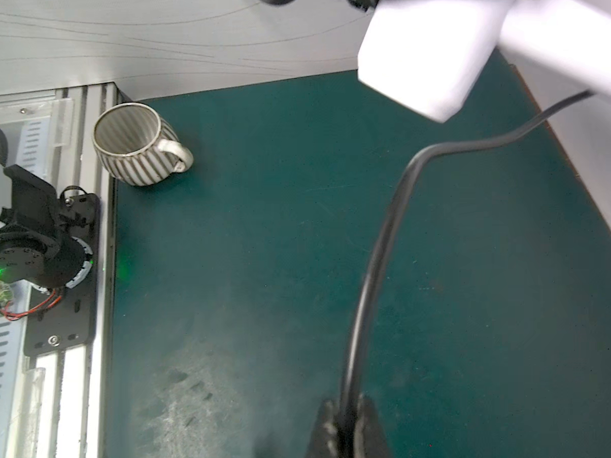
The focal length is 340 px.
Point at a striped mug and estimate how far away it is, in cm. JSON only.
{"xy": [137, 143], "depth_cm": 49.4}
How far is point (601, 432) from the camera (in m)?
0.416
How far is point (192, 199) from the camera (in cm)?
51.9
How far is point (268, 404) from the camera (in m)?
0.404
